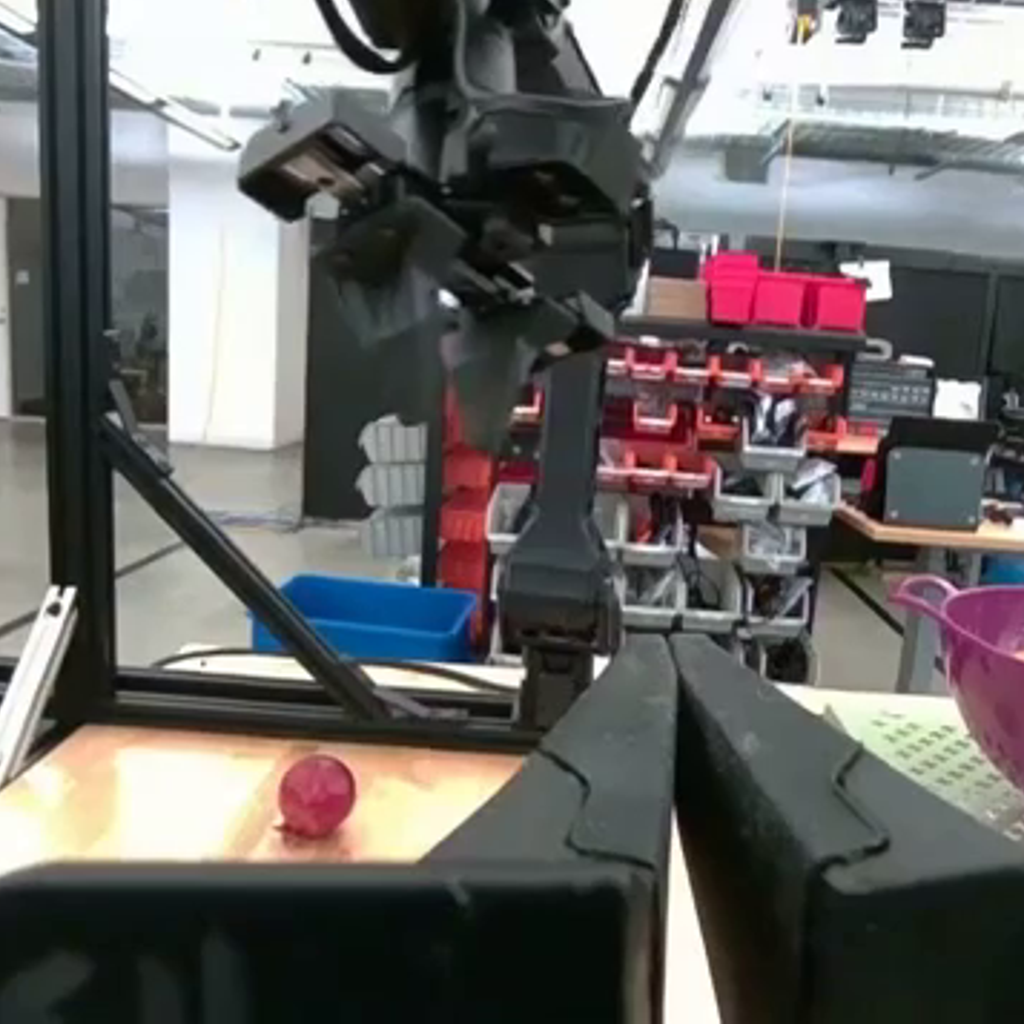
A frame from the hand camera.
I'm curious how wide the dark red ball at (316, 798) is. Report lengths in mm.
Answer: 46 millimetres
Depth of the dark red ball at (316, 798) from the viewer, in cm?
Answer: 56.5 centimetres
